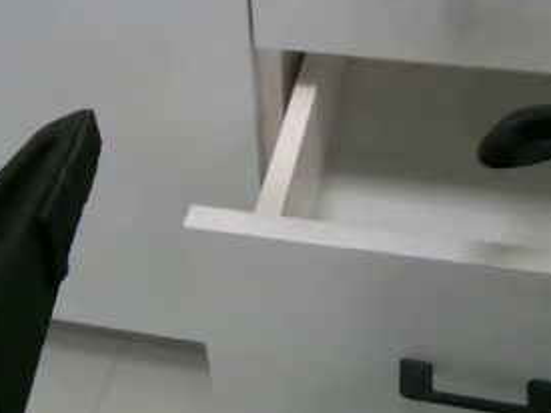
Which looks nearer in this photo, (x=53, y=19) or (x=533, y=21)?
(x=533, y=21)

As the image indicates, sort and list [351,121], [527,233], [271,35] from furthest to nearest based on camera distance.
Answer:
[351,121] > [527,233] > [271,35]

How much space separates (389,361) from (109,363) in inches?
21.17

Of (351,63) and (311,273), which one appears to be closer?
(311,273)

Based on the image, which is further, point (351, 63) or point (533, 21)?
point (351, 63)

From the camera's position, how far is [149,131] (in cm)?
58.0

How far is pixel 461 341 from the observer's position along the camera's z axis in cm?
40.5

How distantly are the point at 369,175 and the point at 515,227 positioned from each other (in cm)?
14.3

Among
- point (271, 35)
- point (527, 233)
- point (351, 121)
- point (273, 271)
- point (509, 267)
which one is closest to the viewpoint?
point (509, 267)

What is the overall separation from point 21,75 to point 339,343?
0.353 m

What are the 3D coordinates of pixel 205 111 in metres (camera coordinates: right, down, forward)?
(-0.058, -0.080, 0.550)

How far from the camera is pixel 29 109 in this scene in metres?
0.591

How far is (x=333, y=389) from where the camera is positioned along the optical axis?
18.65 inches

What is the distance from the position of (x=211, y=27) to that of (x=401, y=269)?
0.241 meters

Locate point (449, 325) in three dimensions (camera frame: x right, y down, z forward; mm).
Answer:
(105, 71, 396)

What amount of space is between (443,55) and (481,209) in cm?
19.0

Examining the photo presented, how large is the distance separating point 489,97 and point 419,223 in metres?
0.200

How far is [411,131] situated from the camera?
0.675 m

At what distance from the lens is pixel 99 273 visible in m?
0.744

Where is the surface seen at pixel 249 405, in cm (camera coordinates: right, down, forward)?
(-1.9, 15.2, 51.7)

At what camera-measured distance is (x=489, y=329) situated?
0.391 m

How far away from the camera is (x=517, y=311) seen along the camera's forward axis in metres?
0.374

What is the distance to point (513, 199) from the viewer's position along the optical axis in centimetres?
61.3
